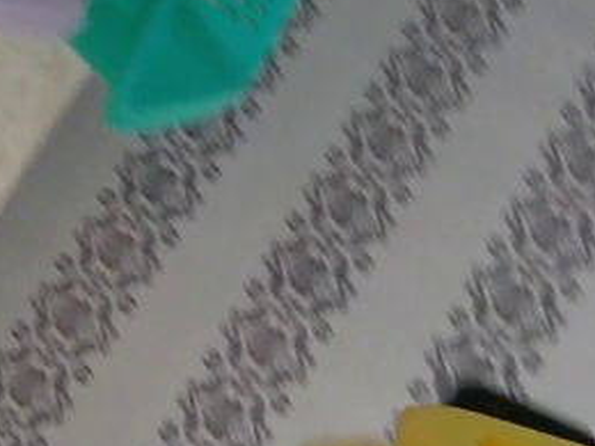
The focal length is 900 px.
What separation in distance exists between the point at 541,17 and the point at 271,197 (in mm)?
256

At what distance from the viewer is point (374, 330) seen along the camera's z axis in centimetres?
68.0

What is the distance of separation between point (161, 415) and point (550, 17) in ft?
1.40

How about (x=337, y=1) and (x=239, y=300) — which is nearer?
(x=239, y=300)

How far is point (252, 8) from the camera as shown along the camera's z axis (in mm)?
584

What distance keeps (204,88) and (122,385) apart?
0.837ft

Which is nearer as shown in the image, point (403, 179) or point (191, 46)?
point (191, 46)

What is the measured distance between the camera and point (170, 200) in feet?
2.26

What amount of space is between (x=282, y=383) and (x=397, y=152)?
0.632ft

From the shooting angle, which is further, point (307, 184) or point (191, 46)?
point (307, 184)

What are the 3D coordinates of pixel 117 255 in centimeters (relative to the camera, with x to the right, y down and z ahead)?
(-13.6, 2.4, 67.9)

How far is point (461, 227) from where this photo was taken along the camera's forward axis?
27.43 inches

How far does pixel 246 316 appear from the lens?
67.7 centimetres

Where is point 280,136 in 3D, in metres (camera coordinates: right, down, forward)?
(-0.014, -0.068, 0.702)

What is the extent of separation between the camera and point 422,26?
28.46 inches

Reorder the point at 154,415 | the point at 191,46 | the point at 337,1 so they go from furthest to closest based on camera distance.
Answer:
the point at 337,1
the point at 154,415
the point at 191,46

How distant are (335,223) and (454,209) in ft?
0.29

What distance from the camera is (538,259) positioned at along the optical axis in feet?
2.28

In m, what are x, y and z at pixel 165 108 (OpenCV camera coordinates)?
(-0.065, -0.056, 0.438)

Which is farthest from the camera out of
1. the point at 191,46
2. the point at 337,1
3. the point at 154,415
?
the point at 337,1

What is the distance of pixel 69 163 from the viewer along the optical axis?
68.8cm

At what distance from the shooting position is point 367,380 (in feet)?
2.21

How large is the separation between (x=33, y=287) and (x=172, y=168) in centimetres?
14.0
